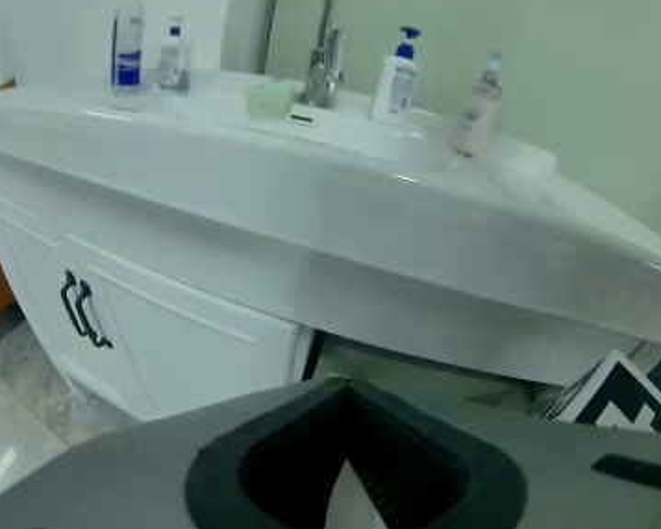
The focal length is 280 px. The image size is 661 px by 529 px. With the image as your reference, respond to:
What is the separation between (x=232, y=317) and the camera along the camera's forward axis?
0.753 feet

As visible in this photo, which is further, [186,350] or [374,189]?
[186,350]

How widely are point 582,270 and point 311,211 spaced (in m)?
0.133

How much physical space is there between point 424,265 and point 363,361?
20.3 cm

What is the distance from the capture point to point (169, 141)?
0.396 feet

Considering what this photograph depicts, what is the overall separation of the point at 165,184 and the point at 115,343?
32.6 cm

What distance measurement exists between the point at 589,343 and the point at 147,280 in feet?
1.241

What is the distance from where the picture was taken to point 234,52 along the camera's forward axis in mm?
545

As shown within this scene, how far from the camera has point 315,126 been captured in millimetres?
444

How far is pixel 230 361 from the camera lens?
26.9 cm

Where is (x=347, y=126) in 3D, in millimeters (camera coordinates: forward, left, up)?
(438, -27, 234)

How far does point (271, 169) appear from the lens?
0.117 m

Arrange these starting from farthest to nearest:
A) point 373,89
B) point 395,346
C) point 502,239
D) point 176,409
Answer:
point 373,89
point 176,409
point 395,346
point 502,239

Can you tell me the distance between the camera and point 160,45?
0.476m

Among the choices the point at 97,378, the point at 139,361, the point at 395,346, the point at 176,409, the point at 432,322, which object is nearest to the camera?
the point at 432,322

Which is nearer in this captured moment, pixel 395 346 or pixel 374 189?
pixel 374 189

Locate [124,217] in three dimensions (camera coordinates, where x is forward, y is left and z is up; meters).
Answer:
(0.202, 0.171, 0.037)

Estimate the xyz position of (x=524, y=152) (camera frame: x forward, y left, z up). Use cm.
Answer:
(45.7, -38.7, 21.9)

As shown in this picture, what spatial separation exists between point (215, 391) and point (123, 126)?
0.986 feet

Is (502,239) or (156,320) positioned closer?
(502,239)

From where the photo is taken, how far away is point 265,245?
0.180 meters

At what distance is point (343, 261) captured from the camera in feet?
0.569

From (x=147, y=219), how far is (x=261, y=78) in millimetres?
475
